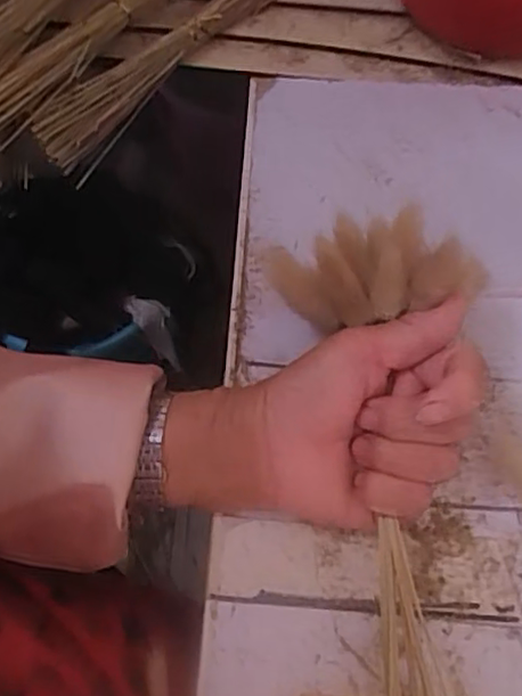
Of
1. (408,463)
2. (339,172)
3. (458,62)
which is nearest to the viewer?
(408,463)

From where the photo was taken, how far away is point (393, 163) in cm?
45.7

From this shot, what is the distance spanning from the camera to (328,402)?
30.7 cm

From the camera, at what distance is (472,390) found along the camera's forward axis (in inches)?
11.55

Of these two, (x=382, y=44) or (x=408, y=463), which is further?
(x=382, y=44)

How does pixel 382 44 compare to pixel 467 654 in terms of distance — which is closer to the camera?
pixel 467 654

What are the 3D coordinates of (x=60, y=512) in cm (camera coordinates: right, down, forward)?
(-8.9, 7.2, 30.1)

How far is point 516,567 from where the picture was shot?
0.33 metres

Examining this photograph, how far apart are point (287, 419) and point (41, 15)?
1.276ft

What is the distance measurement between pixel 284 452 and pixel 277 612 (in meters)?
0.07

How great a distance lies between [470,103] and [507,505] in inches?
11.16

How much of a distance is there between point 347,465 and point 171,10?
46.8 cm

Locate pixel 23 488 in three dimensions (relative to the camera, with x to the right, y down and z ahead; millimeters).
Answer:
(-104, 61, 297)

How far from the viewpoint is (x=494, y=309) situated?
0.40m

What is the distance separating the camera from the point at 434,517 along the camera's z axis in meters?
0.34

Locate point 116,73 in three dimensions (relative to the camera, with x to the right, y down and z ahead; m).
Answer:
(-0.117, -0.221, 0.547)

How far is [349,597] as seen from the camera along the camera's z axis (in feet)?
1.06

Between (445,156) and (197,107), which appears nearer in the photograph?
(445,156)

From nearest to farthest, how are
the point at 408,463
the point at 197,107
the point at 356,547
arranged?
the point at 408,463 < the point at 356,547 < the point at 197,107

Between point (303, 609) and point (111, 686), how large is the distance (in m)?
0.10

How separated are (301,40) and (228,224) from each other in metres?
0.51

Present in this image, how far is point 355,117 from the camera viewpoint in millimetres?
477

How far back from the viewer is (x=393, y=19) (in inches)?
23.37
